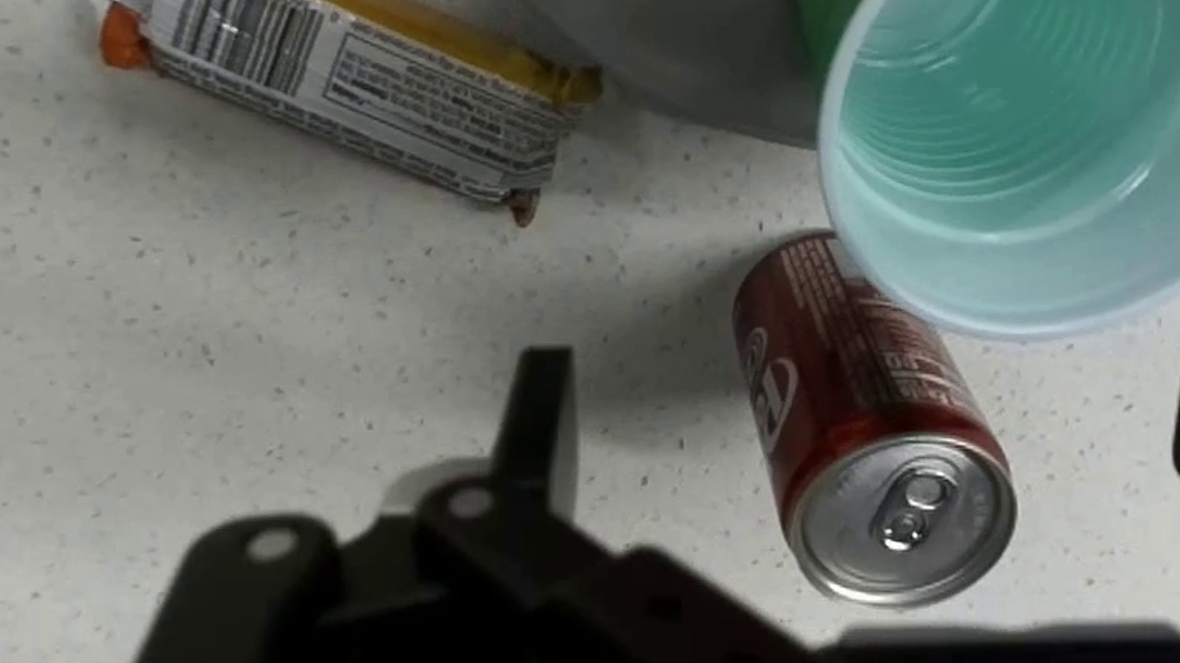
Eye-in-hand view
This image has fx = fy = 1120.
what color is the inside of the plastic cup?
light teal green
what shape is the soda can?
a cylinder
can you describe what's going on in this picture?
a black gripper reaches in from the bottom over a pale speckled surface. a dark red soda can lies on its side at the right with a greenish plastic cup above it, and a wrapped snack bar sits at the upper left. part of a grey object shows along the top edge.
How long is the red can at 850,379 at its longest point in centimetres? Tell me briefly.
I'd say 11.0 centimeters.
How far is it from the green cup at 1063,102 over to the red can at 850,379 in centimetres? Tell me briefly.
Roughly 8.2 centimeters.
